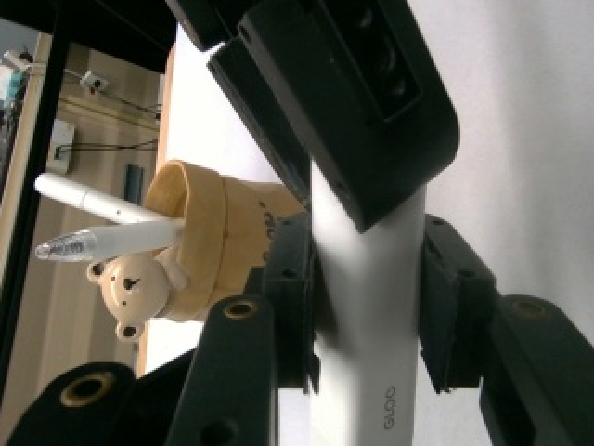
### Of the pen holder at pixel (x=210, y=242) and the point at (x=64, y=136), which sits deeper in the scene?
point at (x=64, y=136)

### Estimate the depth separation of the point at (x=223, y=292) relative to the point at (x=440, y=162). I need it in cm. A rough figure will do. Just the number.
12

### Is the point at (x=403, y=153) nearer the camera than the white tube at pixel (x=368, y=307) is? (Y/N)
Y

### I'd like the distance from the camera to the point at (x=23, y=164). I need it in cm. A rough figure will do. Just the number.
128

